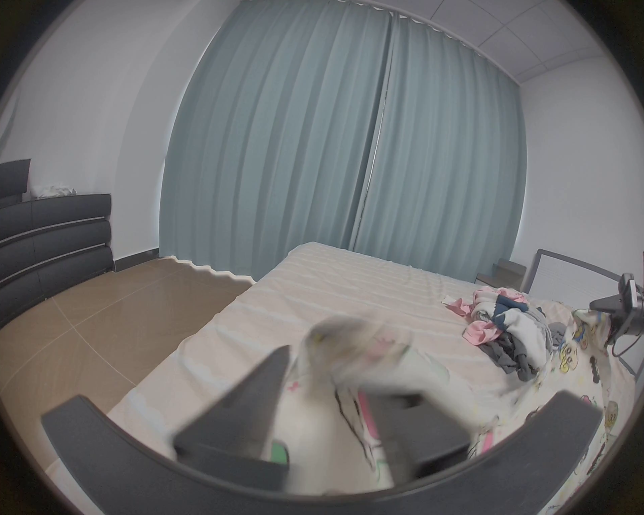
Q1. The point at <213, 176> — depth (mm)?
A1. 1102 mm

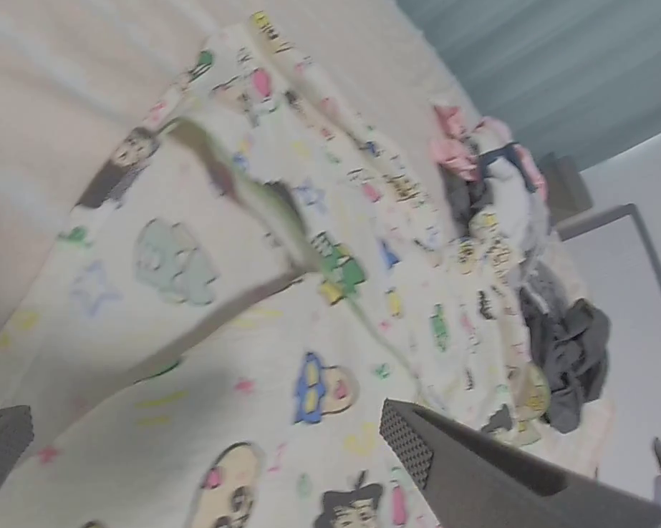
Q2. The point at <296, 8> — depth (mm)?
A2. 418 mm

